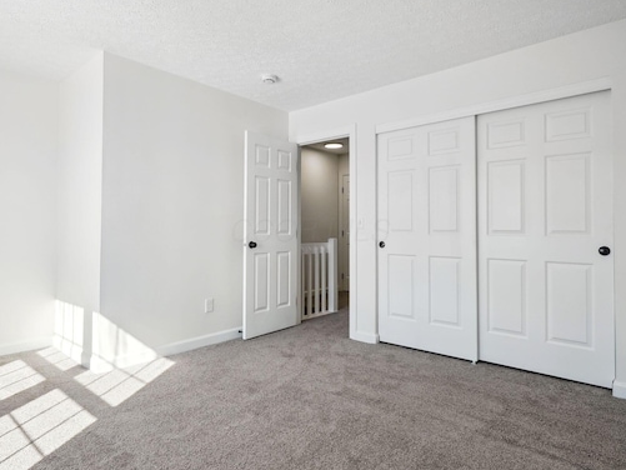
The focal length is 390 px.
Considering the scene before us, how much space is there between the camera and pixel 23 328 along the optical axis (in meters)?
3.43

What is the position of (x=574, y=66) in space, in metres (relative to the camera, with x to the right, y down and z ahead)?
(1.80, -1.16, 2.67)

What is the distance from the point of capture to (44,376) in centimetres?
280

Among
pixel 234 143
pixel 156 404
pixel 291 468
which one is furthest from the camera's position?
pixel 234 143

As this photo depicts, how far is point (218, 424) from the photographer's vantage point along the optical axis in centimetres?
212

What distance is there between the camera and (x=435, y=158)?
335 centimetres

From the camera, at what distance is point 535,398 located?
97.0 inches

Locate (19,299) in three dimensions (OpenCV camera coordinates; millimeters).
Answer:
(-2590, 566, 3410)

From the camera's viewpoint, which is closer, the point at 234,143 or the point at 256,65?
the point at 256,65

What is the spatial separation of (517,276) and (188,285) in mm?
2719

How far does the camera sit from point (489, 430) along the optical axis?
2.06 meters

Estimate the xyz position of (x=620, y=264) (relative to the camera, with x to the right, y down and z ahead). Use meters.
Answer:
(1.97, 0.19, 2.51)

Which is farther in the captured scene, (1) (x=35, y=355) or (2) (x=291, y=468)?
(1) (x=35, y=355)

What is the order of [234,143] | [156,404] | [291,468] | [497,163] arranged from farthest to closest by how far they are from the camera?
[234,143] → [497,163] → [156,404] → [291,468]

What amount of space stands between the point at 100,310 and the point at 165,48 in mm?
2022

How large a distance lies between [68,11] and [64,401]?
2.42 m

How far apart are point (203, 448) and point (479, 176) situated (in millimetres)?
2720

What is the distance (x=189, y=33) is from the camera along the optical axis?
265cm

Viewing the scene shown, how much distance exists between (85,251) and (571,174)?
12.2ft

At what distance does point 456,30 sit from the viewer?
103 inches

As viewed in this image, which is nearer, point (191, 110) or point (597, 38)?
point (597, 38)

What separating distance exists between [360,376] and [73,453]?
1.77 metres

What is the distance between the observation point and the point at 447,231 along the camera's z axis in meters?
3.30
